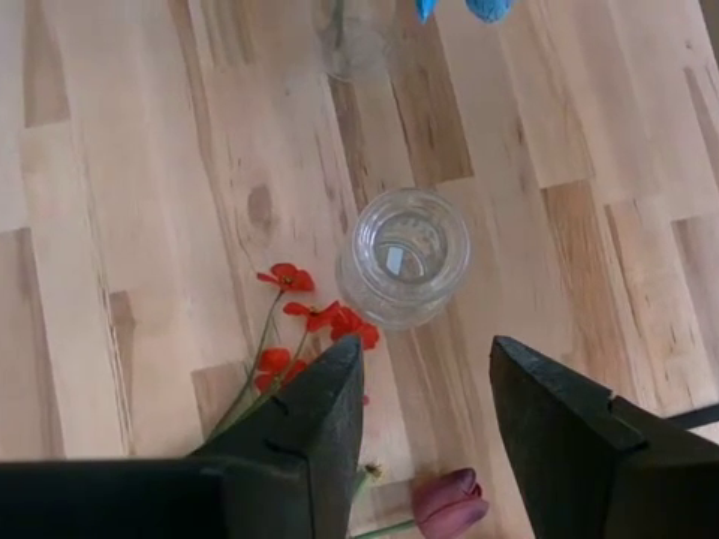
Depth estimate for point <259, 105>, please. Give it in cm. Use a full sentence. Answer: From the lens, point <259, 105> is about 35.2 centimetres away.
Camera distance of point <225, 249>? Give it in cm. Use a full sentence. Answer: The depth of point <225, 249> is 34.1 centimetres.
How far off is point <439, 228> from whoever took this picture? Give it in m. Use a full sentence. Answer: The distance from the camera to point <439, 228> is 0.210 metres.
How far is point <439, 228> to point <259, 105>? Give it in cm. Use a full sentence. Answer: The 3D distance between point <439, 228> and point <259, 105> comes to 20.4 centimetres.
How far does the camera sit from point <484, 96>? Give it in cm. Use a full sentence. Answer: In camera coordinates, point <484, 96> has a depth of 35.2 centimetres.
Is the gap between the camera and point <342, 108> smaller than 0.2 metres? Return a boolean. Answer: False
